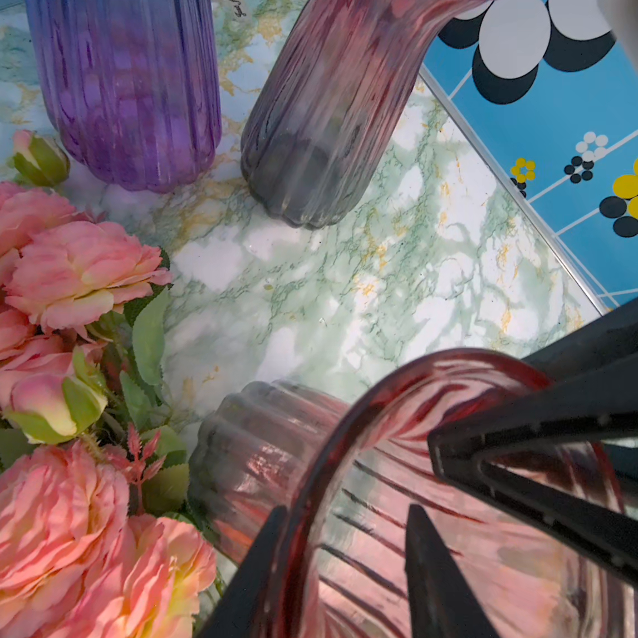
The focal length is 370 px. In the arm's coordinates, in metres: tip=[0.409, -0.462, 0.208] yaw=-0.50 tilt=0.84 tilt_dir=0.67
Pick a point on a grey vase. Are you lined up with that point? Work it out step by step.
Grey vase: at (325, 126)
Spot straight below the gripper: (232, 465)
Error right in the picture: about 0.026 m
Error up in the picture: about 0.190 m
Picture right, in the arm's axes = (cos(yaw), sin(yaw)) = (cos(-0.50), sin(-0.50)) = (0.878, -0.479)
Picture up, in the arm's axes = (-sin(yaw), cos(yaw)) = (0.479, 0.878)
Move = error right * picture right + error up * picture up = 0.026 * (0.878, -0.479) + 0.190 * (0.479, 0.878) = (0.114, 0.154) m
Target = tip + move = (0.409, -0.462) + (0.114, 0.154) = (0.523, -0.308) m
Distance to move = sqrt(0.114^2 + 0.154^2) = 0.192 m
Lined up (within 0.02 m)? 0.192 >= 0.02, so no
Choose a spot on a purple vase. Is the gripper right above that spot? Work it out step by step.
Purple vase: at (127, 93)
Spot straight below the gripper: (232, 465)
Error right in the picture: about -0.083 m
Error up in the picture: about 0.189 m
Picture right, in the arm's axes = (cos(yaw), sin(yaw)) = (cos(-0.50), sin(-0.50)) = (0.878, -0.479)
Picture up, in the arm's axes = (-sin(yaw), cos(yaw)) = (0.479, 0.878)
Move = error right * picture right + error up * picture up = -0.083 * (0.878, -0.479) + 0.189 * (0.479, 0.878) = (0.018, 0.206) m
Target = tip + move = (0.409, -0.462) + (0.018, 0.206) = (0.427, -0.256) m
Distance to move = sqrt(0.018^2 + 0.206^2) = 0.207 m
Lined up (within 0.02 m)? 0.207 >= 0.02, so no
